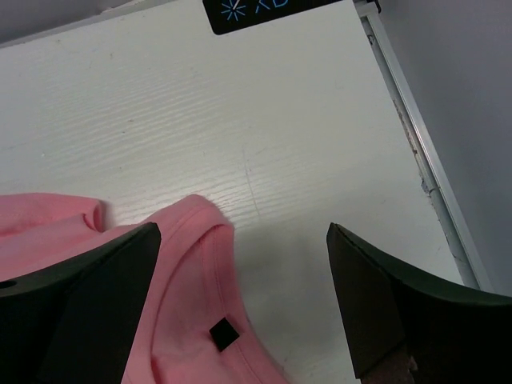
**Question:** is the small black tag over 0.6cm wide
**Answer:** Yes.

**Question:** I want to know how far the metal rail is from the camera. Report lengths in centimeters. Round it.
**Answer:** Roughly 24cm.

